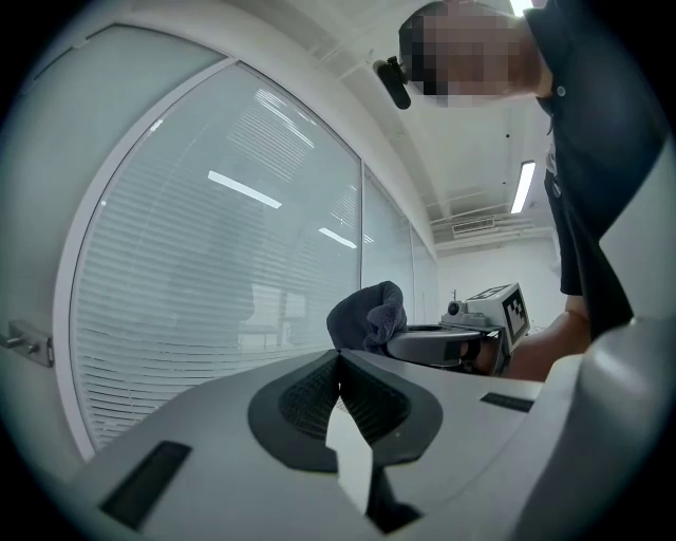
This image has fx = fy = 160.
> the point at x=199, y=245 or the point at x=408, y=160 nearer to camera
point at x=199, y=245
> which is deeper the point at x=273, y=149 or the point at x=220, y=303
point at x=273, y=149
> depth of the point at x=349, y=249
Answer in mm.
816
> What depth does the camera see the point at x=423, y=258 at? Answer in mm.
2066
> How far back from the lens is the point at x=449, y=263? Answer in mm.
2933
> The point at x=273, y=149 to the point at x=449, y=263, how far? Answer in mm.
3550
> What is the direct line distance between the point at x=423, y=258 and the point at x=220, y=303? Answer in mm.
2284
